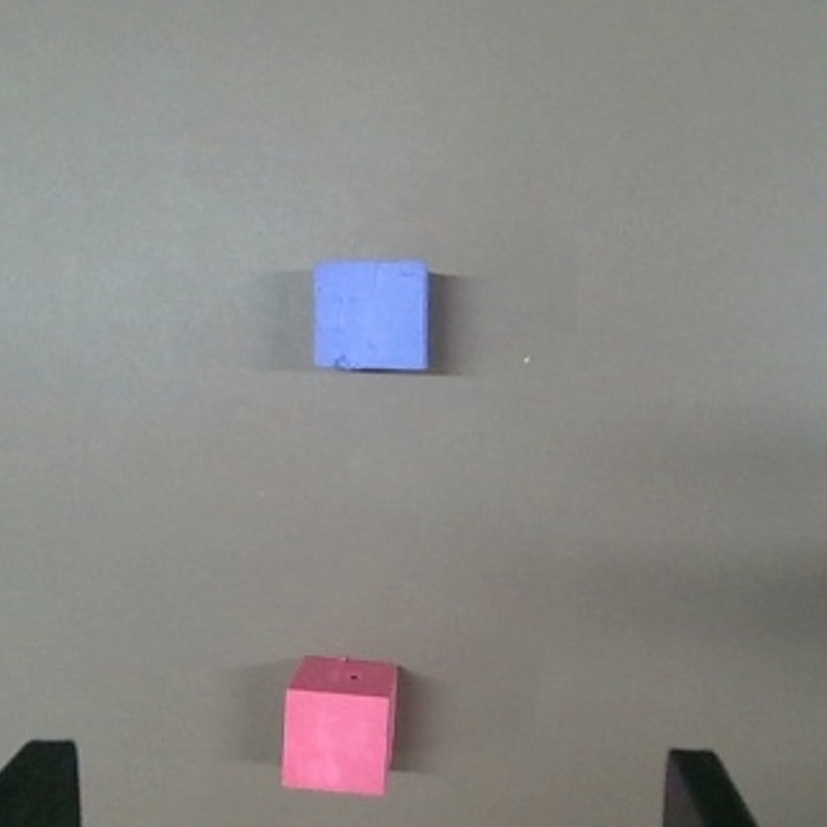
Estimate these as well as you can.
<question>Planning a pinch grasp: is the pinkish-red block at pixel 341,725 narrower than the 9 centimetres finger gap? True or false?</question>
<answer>true</answer>
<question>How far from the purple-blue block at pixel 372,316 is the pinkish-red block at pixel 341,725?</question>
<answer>23 centimetres</answer>
